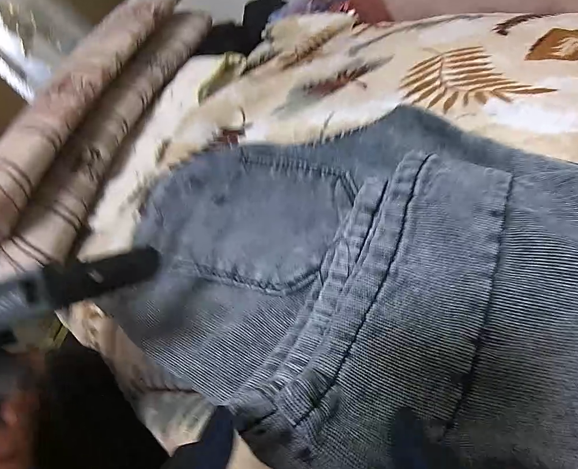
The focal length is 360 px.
How far is pixel (356, 55) from where the picture was taken? Reply in plain English.
Answer: The depth is 48.7 cm.
How far is pixel (261, 85) from where the picture was taken? Reply in plain English.
Answer: The depth is 54.8 cm.
How far is pixel (295, 443) from where the picture was taken? Reply in plain English.
Answer: The depth is 13.8 cm.
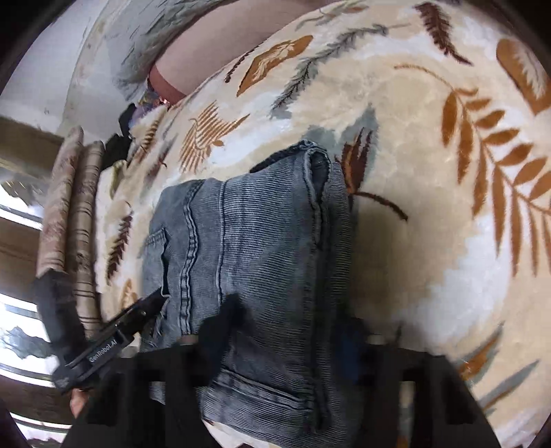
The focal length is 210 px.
How far is pixel (371, 93) from where the picture was taken? Reply in plain English.
Answer: The depth is 12.1 cm.
How far is pixel (183, 329) from where the picture was taken? Reply in plain English.
Answer: The depth is 13.8 cm.
How far is pixel (290, 65) from where the picture was taken? Reply in plain English.
Answer: The depth is 21.2 cm.
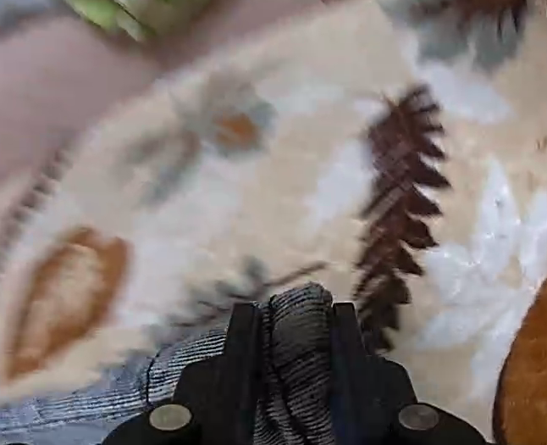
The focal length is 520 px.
How far is pixel (241, 155) from where the picture was taken? Reply in plain English.
Answer: The depth is 39.4 cm.
How far is pixel (494, 124) from where the picture was taken? Reply in plain English.
Answer: The depth is 30.8 cm.
How far is pixel (538, 360) from where the picture was taken? Reply in plain English.
Answer: The depth is 22.8 cm.
